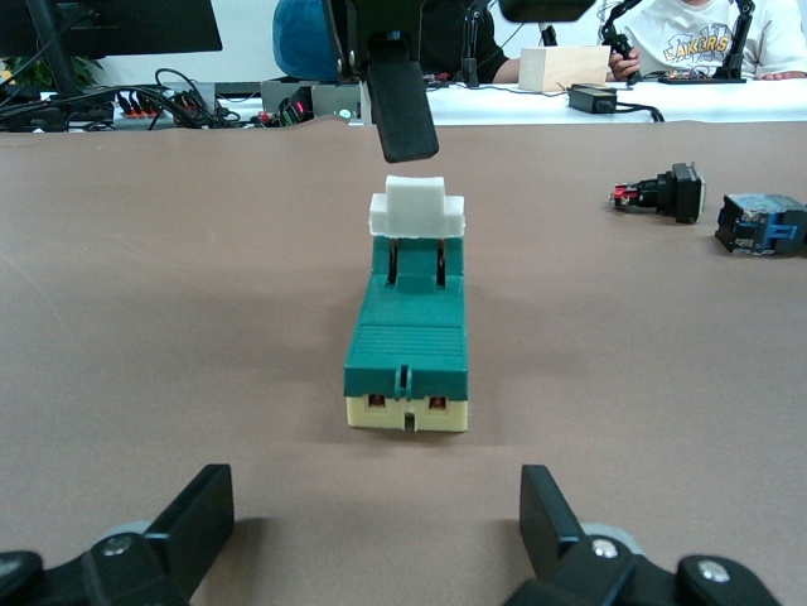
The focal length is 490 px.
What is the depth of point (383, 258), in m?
0.225
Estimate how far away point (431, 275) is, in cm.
21.8
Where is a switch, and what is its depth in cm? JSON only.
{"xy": [406, 342], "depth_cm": 18.0}
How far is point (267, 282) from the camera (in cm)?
29.0
